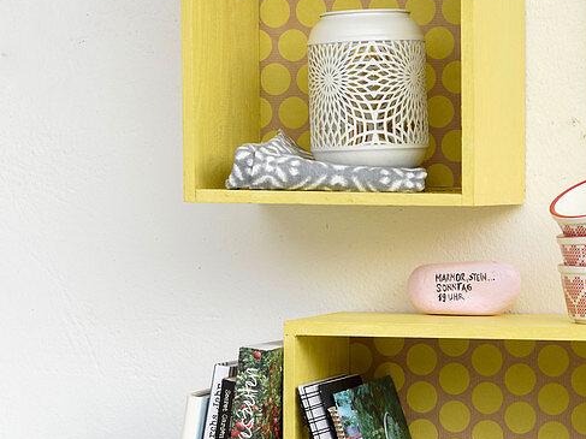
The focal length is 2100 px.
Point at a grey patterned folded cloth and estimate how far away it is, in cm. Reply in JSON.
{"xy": [314, 173], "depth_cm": 204.2}
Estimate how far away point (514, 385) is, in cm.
218.8
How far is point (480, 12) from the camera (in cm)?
200.7
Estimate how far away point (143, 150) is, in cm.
226.9
